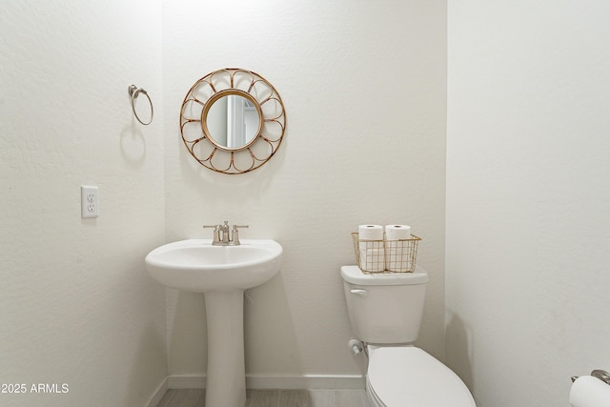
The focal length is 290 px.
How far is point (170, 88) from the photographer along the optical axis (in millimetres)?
1512

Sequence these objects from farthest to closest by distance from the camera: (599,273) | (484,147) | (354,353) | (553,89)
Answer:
(354,353) → (484,147) → (553,89) → (599,273)

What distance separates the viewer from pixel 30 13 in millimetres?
792

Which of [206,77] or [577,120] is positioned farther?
[206,77]

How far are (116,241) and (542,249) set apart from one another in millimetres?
1484

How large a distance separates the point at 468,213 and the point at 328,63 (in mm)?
990

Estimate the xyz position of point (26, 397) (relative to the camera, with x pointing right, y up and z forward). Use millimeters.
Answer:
(-726, -506, 762)

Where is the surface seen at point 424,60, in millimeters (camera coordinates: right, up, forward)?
(606, 724, 1483)

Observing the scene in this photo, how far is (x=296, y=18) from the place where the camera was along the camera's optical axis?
1.48m

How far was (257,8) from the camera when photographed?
1485 mm

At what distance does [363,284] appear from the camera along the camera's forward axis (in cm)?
128

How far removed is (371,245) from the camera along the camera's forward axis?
1314mm

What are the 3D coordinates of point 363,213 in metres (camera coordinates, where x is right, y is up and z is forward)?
(0.30, -0.05, 1.50)

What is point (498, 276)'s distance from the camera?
1104 millimetres

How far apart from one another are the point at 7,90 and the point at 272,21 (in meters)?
1.15

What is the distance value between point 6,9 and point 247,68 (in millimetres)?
915

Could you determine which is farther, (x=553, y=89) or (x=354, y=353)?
(x=354, y=353)

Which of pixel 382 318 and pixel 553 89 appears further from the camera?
pixel 382 318

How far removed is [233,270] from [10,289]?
1.85ft

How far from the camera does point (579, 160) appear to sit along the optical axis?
773 mm

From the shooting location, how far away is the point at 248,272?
41.7 inches

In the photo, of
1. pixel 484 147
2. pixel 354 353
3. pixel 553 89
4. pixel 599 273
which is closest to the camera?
pixel 599 273

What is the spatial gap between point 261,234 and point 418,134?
95cm
